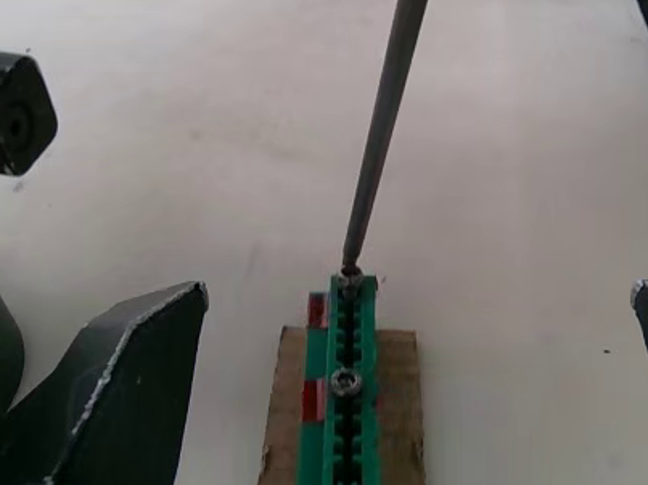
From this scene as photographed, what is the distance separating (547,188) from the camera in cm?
15.9

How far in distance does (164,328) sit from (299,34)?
148 millimetres

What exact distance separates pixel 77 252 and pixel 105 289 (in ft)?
0.044

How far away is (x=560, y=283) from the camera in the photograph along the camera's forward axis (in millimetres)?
137

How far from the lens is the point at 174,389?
0.093 metres

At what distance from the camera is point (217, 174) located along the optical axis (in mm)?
163

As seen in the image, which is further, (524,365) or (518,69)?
(518,69)

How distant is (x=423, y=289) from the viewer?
5.36 inches

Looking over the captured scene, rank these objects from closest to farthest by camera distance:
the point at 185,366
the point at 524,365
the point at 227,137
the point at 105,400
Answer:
1. the point at 105,400
2. the point at 185,366
3. the point at 524,365
4. the point at 227,137

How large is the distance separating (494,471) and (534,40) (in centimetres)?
15.7

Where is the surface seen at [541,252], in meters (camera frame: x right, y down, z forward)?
(0.050, 0.002, 0.143)

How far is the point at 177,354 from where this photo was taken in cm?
9.4

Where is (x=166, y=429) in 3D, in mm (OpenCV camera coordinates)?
(-22, 26, 88)

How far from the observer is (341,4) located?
228 mm

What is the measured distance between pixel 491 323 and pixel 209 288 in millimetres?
60

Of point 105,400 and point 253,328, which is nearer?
point 105,400

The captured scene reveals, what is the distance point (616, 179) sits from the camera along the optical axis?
16.2 centimetres

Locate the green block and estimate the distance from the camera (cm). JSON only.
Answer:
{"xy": [349, 423], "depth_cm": 10.2}
